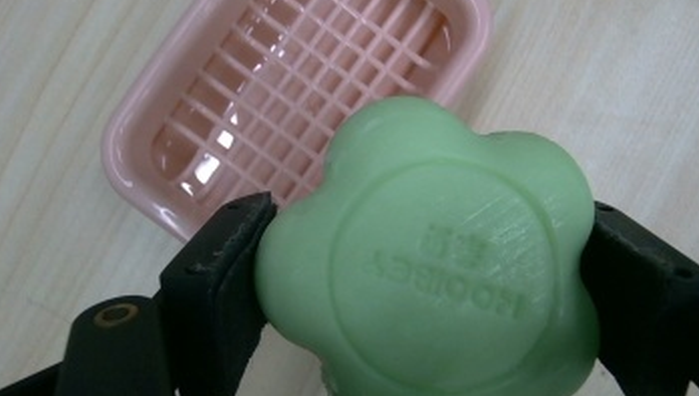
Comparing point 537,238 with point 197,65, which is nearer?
point 537,238

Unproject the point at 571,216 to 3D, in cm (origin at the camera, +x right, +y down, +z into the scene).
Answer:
(3.9, 0.3, 7.5)

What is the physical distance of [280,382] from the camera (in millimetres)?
172

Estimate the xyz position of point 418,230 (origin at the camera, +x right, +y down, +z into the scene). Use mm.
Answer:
(12, 5, 72)

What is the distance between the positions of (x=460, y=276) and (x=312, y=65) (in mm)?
115

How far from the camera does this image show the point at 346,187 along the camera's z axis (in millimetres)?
74

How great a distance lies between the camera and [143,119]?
148mm

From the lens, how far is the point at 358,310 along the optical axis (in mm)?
74

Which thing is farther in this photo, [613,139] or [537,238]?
[613,139]

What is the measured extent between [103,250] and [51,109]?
60 mm

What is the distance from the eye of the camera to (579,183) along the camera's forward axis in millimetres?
77

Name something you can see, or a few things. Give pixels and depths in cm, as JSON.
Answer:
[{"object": "green flower-shaped soap", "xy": [432, 276], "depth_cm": 7.2}, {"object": "pink soap dish", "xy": [151, 125], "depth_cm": 15.0}]

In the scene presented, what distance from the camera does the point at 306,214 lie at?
7.7 cm

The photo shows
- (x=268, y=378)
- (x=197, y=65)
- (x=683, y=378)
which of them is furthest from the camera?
(x=268, y=378)

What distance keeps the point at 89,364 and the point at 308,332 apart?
1.27 inches

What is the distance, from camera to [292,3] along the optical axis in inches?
6.52

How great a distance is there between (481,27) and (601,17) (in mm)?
66

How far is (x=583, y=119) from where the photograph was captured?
166mm
